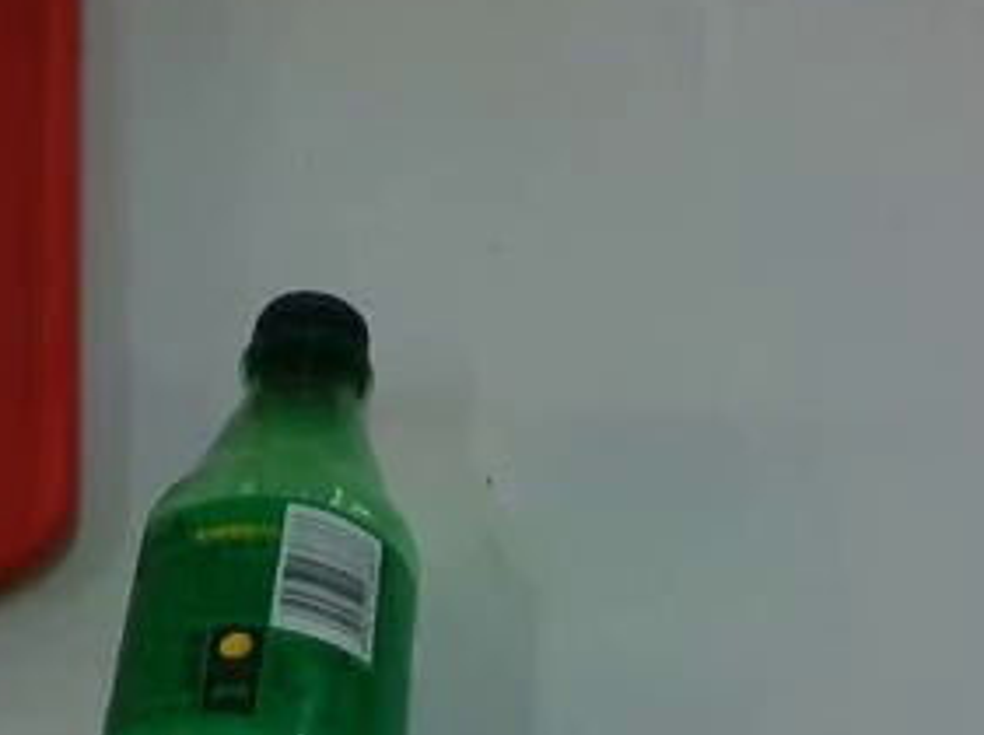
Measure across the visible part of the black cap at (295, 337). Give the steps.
Actual span ~ 2.8 cm
Edges: (252, 332), (367, 347)
Span in pixels = sqrt((367 - 252)**2 + (347 - 332)**2) = 116 px
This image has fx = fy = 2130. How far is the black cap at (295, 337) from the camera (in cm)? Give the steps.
Depth = focal length * actual span / span in pixels = 2130 * 2.8 / 116 = 51.4 cm
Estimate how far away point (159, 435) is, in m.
0.545
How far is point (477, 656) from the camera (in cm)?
49.5
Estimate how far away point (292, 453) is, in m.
0.466
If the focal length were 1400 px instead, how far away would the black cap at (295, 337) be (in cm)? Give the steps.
Depth = focal length * actual span / span in pixels = 1400 * 2.8 / 116 = 33.8 cm
